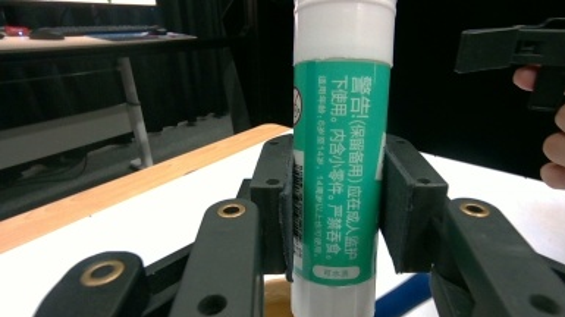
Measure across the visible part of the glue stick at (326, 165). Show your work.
Physical size ≈ 2.6 cm
Endpoints: (293, 165), (383, 167)
Size in pixels = √((383 - 293)² + (167 - 165)²) = 90 px
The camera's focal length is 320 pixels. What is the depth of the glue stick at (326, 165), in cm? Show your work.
Depth = focal length · physical size / size in pixels = 320 · 2.6 / 90 = 9.2 cm
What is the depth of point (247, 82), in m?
1.440
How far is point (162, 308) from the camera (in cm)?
6.5
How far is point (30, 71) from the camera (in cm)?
152.9
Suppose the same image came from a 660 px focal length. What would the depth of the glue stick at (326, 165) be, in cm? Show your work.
Depth = focal length · physical size / size in pixels = 660 · 2.6 / 90 = 19.1 cm
